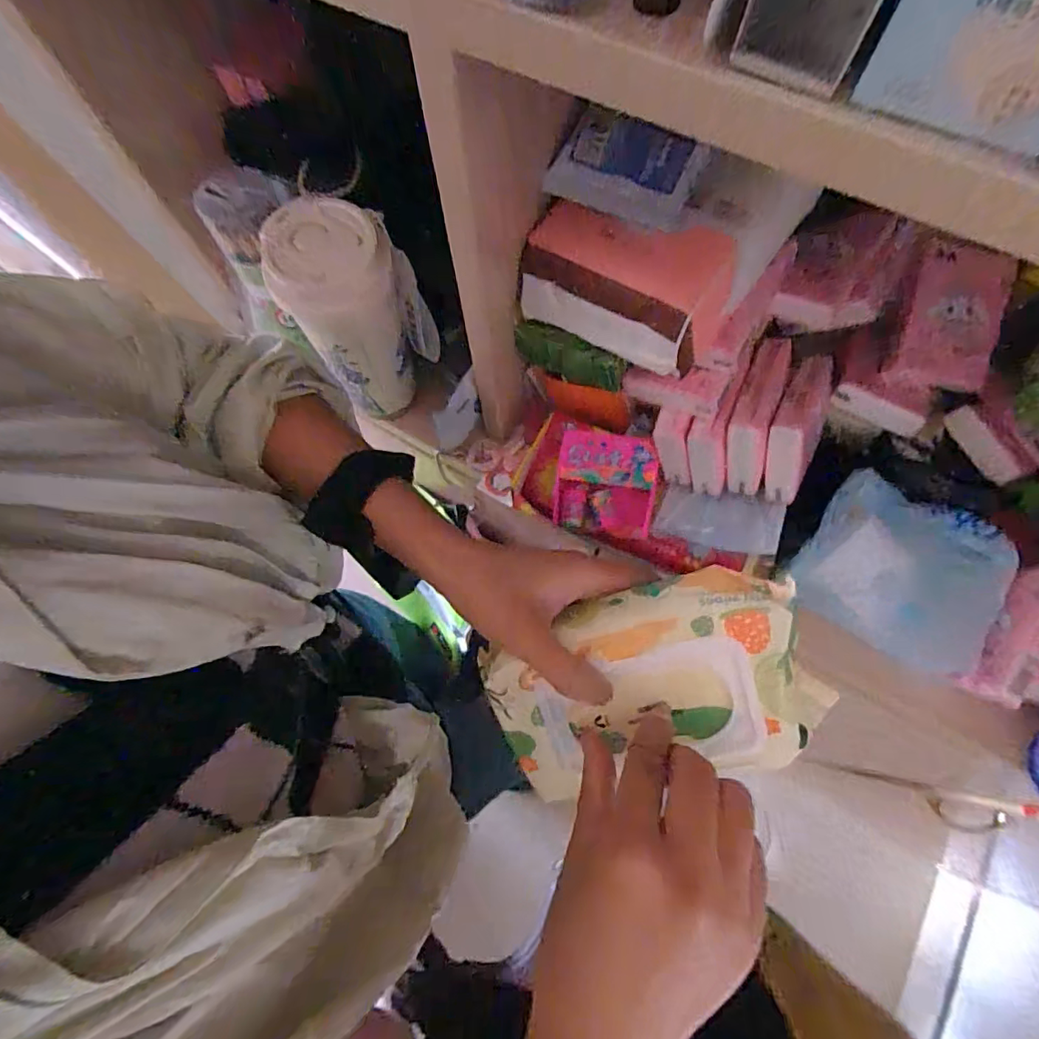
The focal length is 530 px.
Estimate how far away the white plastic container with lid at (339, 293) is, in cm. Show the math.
Endpoints: (273, 211), (413, 398)
True span ~ 18.7 cm
Apparent span = sqrt((413 - 273)**2 + (398 - 211)**2) = 234 px
Depth = focal length * true span / apparent span = 530 * 18.7 / 234 = 42.4 cm
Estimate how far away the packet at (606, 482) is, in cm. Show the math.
Endpoints: (555, 472), (658, 491)
True span ~ 8.6 cm
Apparent span = sqrt((658 - 555)**2 + (491 - 472)**2) = 105 px
Depth = focal length * true span / apparent span = 530 * 8.6 / 105 = 43.4 cm
